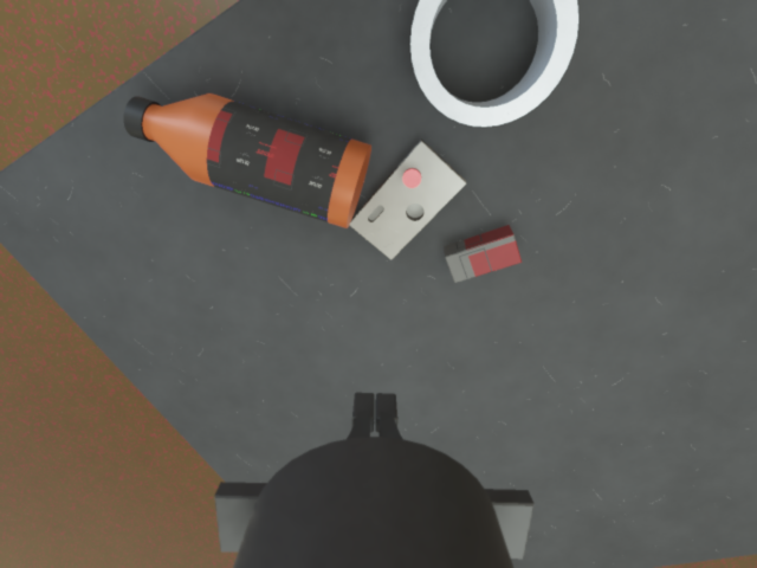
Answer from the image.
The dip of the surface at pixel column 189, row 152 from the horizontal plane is 5 degrees.
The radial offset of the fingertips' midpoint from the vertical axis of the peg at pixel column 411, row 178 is 5.5 cm.
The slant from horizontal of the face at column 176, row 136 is 30 degrees.
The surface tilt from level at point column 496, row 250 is 0 degrees.
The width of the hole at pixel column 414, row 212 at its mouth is 1.5 cm.
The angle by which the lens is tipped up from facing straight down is 29 degrees.
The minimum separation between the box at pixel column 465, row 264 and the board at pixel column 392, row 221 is 2.8 cm.
